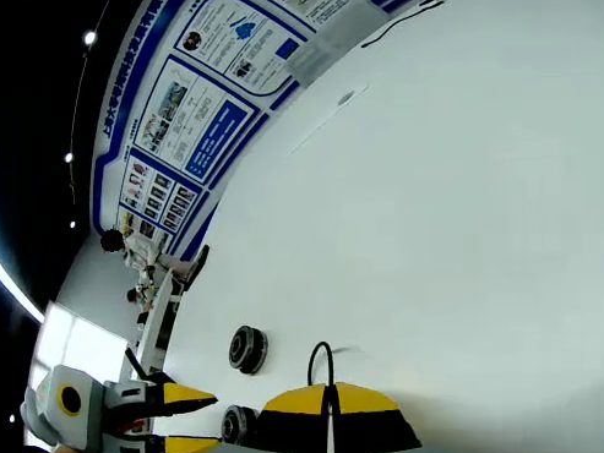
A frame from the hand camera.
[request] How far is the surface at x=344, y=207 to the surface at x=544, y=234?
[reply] The distance is about 16.3 cm.
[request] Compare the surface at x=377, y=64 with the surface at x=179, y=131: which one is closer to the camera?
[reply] That's the surface at x=377, y=64.
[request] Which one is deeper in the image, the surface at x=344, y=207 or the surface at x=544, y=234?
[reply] The more distant is the surface at x=344, y=207.
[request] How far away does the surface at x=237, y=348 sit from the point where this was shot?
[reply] 21.1 cm, roughly.
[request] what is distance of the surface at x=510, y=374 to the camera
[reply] About 6.1 cm from the camera.
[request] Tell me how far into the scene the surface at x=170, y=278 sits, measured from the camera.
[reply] Close to 198.7 cm.
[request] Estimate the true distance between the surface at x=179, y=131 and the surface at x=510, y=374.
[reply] 284.8 cm
